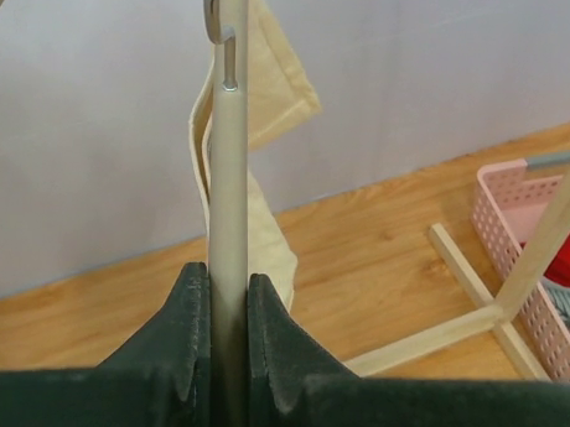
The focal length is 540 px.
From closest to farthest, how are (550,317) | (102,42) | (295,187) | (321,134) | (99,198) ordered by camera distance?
(102,42), (550,317), (99,198), (321,134), (295,187)

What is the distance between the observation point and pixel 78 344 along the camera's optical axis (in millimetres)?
614

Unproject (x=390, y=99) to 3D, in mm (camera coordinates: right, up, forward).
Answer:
(122, 134, 641)

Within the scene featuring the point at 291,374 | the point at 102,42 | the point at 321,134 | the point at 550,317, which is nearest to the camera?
the point at 291,374

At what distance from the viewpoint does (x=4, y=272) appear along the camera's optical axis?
62.7cm

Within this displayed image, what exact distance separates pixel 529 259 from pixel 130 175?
411 millimetres

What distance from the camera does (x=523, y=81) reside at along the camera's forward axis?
0.70 meters

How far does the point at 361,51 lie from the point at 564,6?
0.25 metres

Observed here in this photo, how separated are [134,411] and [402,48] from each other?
1.972 ft

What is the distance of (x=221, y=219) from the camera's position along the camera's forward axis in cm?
13.8

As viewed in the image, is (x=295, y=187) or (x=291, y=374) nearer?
(x=291, y=374)

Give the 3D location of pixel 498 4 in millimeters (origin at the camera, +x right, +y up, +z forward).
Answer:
(227, 224, 591)

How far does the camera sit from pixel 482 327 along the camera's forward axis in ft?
1.97

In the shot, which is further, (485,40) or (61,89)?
(485,40)

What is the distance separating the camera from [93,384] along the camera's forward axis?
3.4 centimetres

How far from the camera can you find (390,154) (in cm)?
72.2

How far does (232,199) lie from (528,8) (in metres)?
0.59

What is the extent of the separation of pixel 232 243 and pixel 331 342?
502mm

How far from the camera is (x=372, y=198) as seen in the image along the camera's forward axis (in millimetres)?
738

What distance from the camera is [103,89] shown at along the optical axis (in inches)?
19.34

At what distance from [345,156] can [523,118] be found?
270 millimetres

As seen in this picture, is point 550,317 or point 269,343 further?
point 550,317

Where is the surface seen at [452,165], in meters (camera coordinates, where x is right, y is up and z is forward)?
(0.232, 0.067, 0.770)
